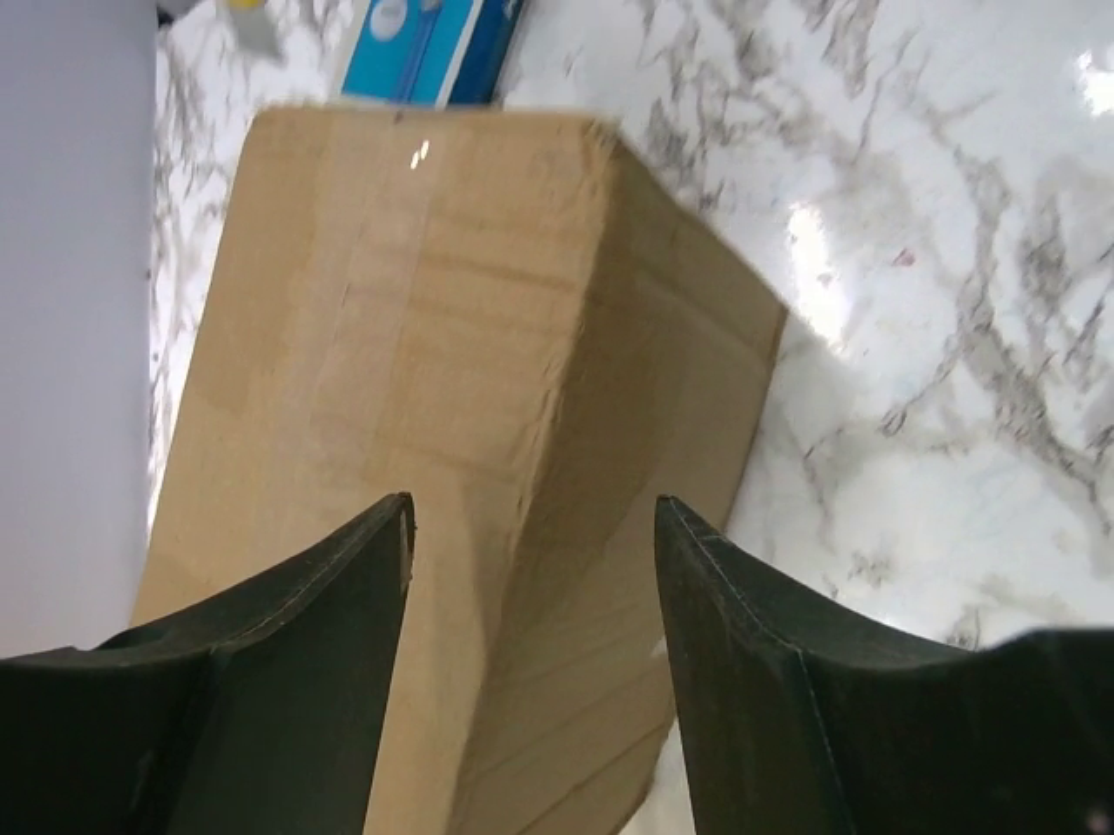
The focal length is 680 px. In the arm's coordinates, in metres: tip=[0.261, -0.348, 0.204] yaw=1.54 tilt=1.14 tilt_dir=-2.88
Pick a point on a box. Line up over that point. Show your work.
Box: at (470, 313)
Where the gripper would land: (774, 529)
Gap right in the picture ≈ -0.020 m
Gap up in the picture ≈ 0.049 m
Picture right, in the arm's axes = (cos(yaw), sin(yaw)) = (cos(1.54), sin(1.54)) = (0.031, 1.000)
Picture up, in the arm's axes = (-sin(yaw), cos(yaw)) = (-1.000, 0.031)
Move = gap right × picture right + gap up × picture up = -0.020 × (0.031, 1.000) + 0.049 × (-1.000, 0.031) = (-0.050, -0.018) m
Goal = tip + move = (0.261, -0.348) + (-0.050, -0.018) = (0.211, -0.366) m
Distance to move = √((-0.050)² + (-0.018)²) = 0.053 m
Already lined up (within 0.02 m)? 0.053 ≥ 0.02, so no
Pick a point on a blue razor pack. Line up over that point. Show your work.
Blue razor pack: at (430, 53)
Where the gripper would land: (774, 529)
Gap right in the picture ≈ -0.175 m
Gap up in the picture ≈ 0.288 m
Picture right, in the arm's axes = (cos(yaw), sin(yaw)) = (cos(1.54), sin(1.54)) = (0.031, 1.000)
Picture up, in the arm's axes = (-sin(yaw), cos(yaw)) = (-1.000, 0.031)
Move = gap right × picture right + gap up × picture up = -0.175 × (0.031, 1.000) + 0.288 × (-1.000, 0.031) = (-0.293, -0.166) m
Goal = tip + move = (0.261, -0.348) + (-0.293, -0.166) = (-0.032, -0.514) m
Distance to move = √((-0.293)² + (-0.166)²) = 0.337 m
Already lined up (within 0.02 m)? 0.337 ≥ 0.02, so no
